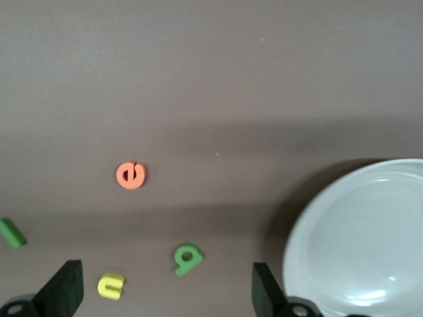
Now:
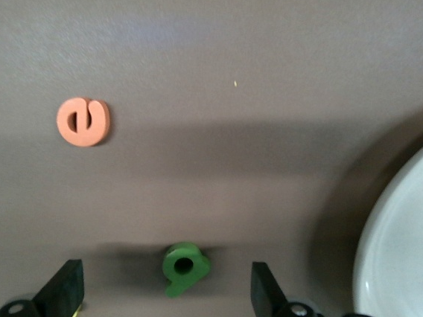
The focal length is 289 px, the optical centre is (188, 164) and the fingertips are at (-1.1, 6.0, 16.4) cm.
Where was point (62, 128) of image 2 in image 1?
[119, 179]
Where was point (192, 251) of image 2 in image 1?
[192, 247]
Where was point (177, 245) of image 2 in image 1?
[183, 243]
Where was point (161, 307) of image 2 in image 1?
[172, 281]
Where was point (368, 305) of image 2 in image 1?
[292, 279]
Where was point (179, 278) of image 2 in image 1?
[184, 263]
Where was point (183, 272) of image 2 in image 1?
[186, 260]
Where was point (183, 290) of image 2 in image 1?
[186, 271]
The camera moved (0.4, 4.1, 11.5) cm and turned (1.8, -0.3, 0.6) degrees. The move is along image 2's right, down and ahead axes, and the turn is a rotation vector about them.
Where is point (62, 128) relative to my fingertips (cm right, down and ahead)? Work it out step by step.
In image 1: (119, 179)
Lens distortion: small
Without the rotation = (119, 179) rotated by (-1.8, 0.3, -0.6) degrees = (121, 189)
Disparity in y = 189 - 128 = 61 px
Pixels from centre = 189 - 164 = 25 px
Depth = (focal length * move down - pixels from centre * move ahead) / disparity = (289 * 4.1 - 25 * 11.5) / 61 = (1184.9 - 287.5) / 61 = 897.4 / 61 = 14.7 cm
Right of the camera = (x - centre x) * depth / focal length = (62 - 188) * 14.7 / 289 = -6.4 cm
Down from the camera = (y - centre y) * depth / focal length = (128 - 164) * 14.7 / 289 = -1.8 cm
Offset = (right, down, depth) - fingertips = (-6.4, -1.8, 14.7) - (-1.1, 6.0, 16.4) = (-5.3, -7.8, -1.7) cm
Is that point where the fingertips would close? no
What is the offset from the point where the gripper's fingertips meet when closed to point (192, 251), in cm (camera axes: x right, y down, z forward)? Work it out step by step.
In image 1: (192, 247)
Lens distortion: small
Without the rotation = (192, 247) rotated by (-1.8, 0.3, -0.6) degrees = (194, 257)
Disparity in y = 257 - 251 = 6 px, too small to triangulate
Estimated depth ~ 16.5 cm
Right of the camera = (x - centre x) * depth / focal length = (192 - 188) * 16.5 / 289 = 0.2 cm
Down from the camera = (y - centre y) * depth / focal length = (251 - 164) * 16.5 / 289 = 5.0 cm
Offset = (right, down, depth) - fingertips = (0.2, 5.0, 16.5) - (-1.1, 6.0, 16.4) = (1.3, -1.0, 0.1) cm
Is that point where the fingertips would close? yes
